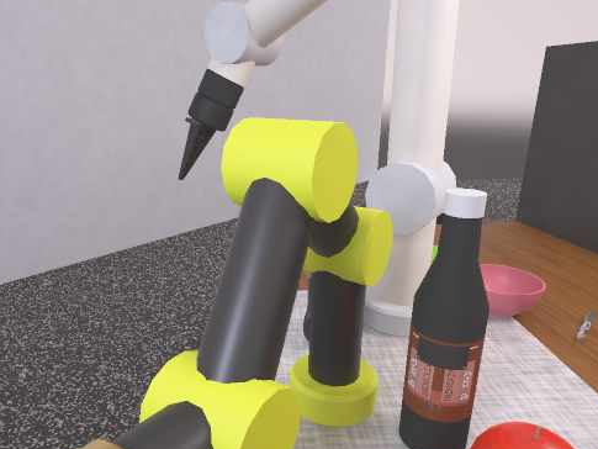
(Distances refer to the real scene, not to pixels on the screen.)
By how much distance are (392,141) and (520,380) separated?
0.311 metres

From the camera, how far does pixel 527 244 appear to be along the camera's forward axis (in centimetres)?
102.0

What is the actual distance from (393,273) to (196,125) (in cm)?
38.4

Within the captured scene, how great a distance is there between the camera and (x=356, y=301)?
433mm

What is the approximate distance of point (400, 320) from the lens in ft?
1.998

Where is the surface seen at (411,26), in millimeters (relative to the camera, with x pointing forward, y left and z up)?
(546, -124, 219)

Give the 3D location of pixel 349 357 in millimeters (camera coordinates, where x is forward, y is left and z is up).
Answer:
(446, -47, -126)

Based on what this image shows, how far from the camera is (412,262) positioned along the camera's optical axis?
612mm

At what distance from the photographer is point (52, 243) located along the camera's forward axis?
2615mm

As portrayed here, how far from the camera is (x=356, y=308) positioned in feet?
1.428

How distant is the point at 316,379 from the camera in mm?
458

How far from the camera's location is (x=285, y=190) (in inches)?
12.21

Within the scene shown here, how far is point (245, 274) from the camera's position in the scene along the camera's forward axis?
29.2 cm

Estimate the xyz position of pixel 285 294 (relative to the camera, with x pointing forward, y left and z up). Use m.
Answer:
(0.296, 0.009, -0.044)
